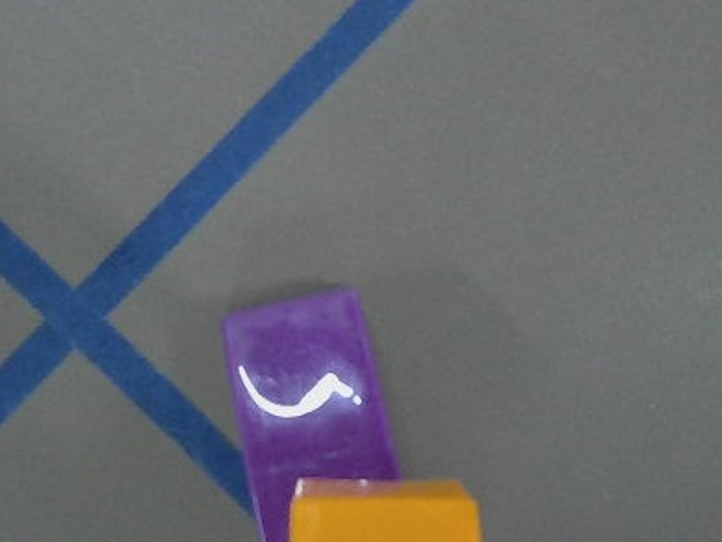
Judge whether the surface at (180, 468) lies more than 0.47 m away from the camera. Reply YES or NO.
NO
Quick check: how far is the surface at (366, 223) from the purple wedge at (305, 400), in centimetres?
The distance is about 4.8 cm.
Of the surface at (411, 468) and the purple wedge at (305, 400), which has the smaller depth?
The purple wedge at (305, 400), it seems.
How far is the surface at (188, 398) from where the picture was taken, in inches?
It's roughly 8.0 in from the lens.
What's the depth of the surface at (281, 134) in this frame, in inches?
8.0 in from the camera.
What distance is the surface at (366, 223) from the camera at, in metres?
About 0.205 m.
